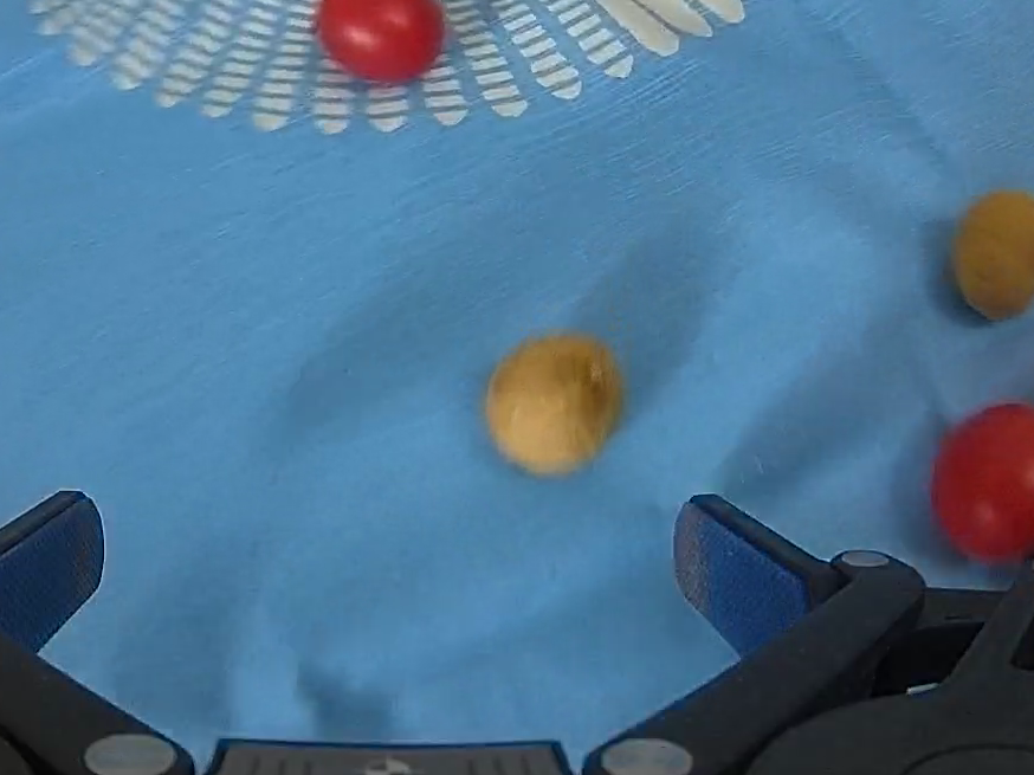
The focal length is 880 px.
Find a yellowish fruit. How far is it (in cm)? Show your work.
Pixel: (553, 398)
Endpoints: (520, 467), (585, 336)
Span in the image = √((585 - 520)² + (467 - 336)²) = 146 px
Physical span ≈ 2.6 cm
Depth = focal length · physical span / span in the image = 880 · 2.6 / 146 = 15.7 cm
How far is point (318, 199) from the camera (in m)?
0.205
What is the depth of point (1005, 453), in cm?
13.3
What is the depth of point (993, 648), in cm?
6.7
